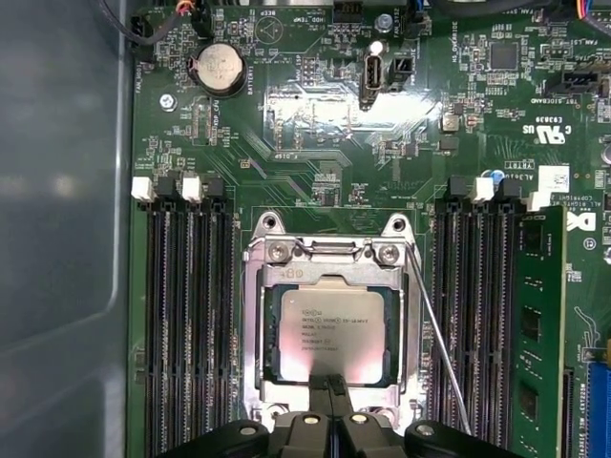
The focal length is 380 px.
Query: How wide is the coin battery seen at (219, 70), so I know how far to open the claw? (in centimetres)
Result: 2.2 centimetres
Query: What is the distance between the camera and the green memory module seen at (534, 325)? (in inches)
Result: 5.6 inches
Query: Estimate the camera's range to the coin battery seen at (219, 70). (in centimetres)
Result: 16.0 centimetres
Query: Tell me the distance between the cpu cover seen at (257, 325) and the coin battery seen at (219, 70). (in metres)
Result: 0.111 metres
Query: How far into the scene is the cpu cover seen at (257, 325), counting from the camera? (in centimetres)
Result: 16.3 centimetres
